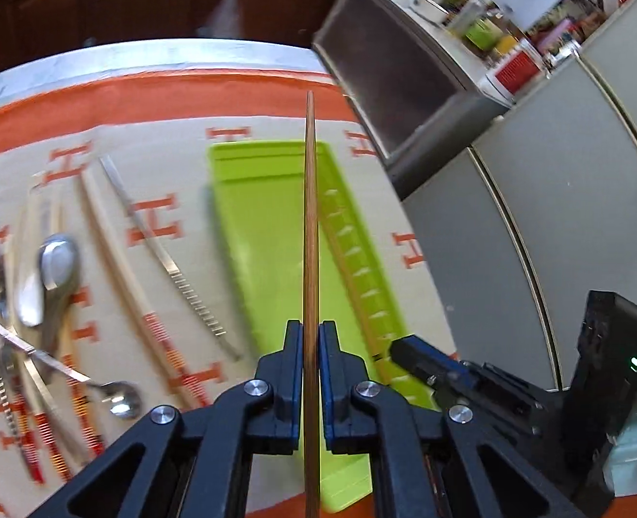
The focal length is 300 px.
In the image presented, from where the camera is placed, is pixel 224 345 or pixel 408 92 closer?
pixel 224 345

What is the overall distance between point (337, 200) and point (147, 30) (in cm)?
87.3

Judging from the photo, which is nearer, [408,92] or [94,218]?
[94,218]

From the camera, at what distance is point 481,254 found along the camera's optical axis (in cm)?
56.8

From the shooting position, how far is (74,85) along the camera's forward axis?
8.79 inches

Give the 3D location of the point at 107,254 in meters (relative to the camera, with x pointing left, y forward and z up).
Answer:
(0.169, 0.197, 0.003)

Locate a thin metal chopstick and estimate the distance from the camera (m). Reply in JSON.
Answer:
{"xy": [171, 261], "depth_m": 0.220}

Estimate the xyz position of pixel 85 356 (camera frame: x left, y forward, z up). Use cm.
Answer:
(17.2, 16.4, -7.4)

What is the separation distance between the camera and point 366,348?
262mm

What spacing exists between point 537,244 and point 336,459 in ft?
1.686

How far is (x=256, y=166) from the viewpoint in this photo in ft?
0.869

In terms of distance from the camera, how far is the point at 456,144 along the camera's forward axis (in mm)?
612

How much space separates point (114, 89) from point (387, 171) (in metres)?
0.649

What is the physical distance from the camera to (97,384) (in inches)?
6.31

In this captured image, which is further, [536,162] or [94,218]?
[536,162]

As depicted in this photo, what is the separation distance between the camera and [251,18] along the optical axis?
709 millimetres

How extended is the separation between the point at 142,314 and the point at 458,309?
2.119ft

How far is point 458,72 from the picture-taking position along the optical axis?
18.91 inches
